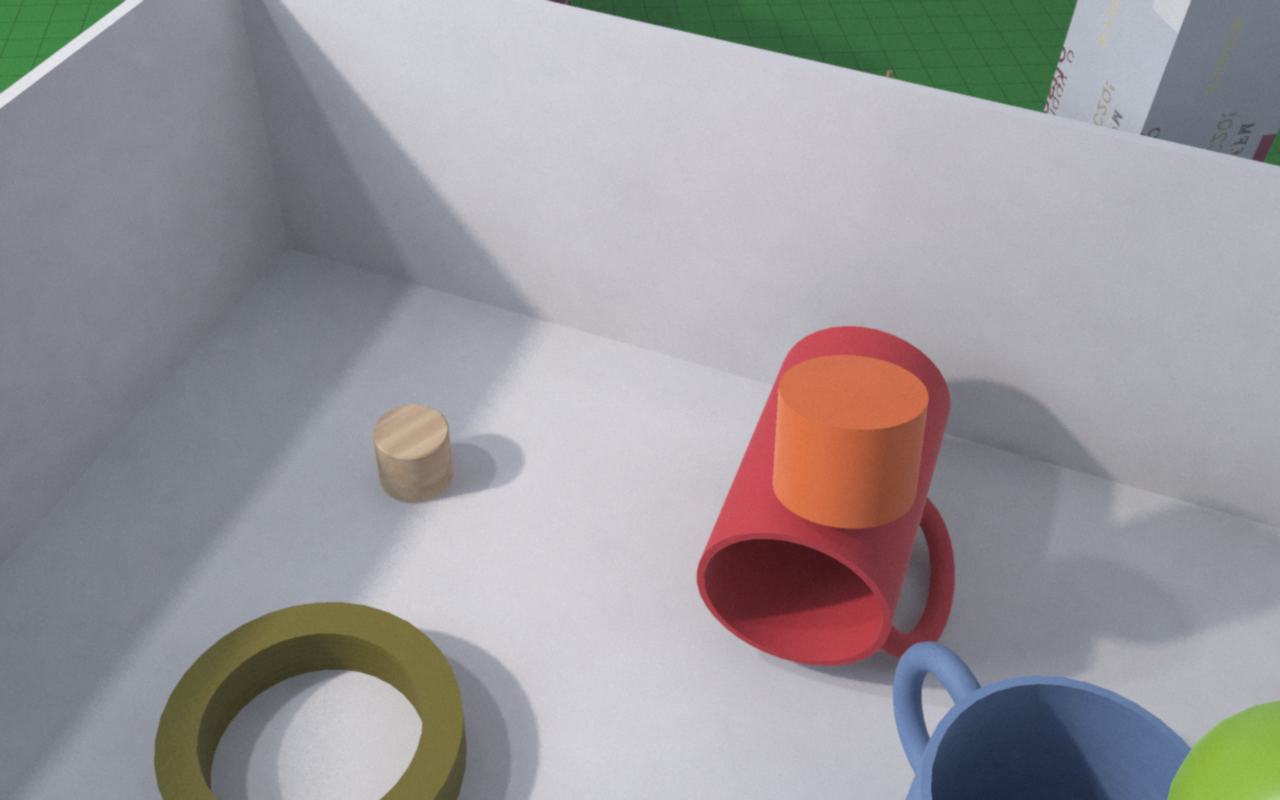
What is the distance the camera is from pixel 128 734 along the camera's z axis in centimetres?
46.6

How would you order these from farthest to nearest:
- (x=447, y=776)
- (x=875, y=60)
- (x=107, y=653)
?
1. (x=875, y=60)
2. (x=107, y=653)
3. (x=447, y=776)

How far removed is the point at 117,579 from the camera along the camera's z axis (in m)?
0.51

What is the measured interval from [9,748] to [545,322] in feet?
0.97

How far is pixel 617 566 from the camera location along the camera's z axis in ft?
1.74

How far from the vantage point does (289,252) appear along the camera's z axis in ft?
2.16

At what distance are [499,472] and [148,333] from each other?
16.6 centimetres

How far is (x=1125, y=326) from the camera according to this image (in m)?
0.52

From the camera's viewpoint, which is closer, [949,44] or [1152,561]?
[1152,561]

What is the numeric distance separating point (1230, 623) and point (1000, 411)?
126 mm

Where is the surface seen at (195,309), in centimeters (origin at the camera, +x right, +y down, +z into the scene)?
(-20.5, -4.2, 59.7)

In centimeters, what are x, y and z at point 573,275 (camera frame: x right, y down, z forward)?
(-3.1, -5.8, 60.4)

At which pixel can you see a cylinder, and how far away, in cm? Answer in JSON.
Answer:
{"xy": [413, 453], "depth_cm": 52.8}

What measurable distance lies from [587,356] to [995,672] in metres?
0.24

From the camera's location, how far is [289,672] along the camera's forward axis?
483 mm

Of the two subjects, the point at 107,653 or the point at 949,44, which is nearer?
the point at 107,653

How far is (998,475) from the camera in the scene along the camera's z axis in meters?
0.57

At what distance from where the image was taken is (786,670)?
0.50m
